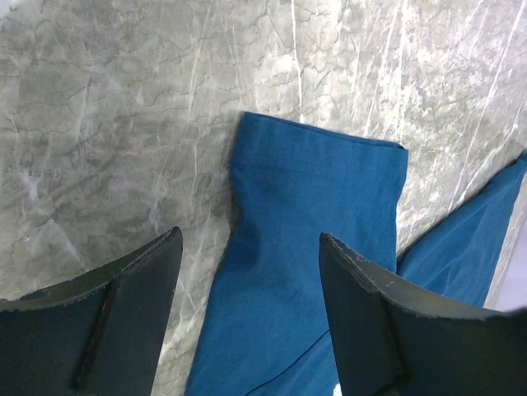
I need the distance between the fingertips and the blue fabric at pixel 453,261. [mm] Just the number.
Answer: 334
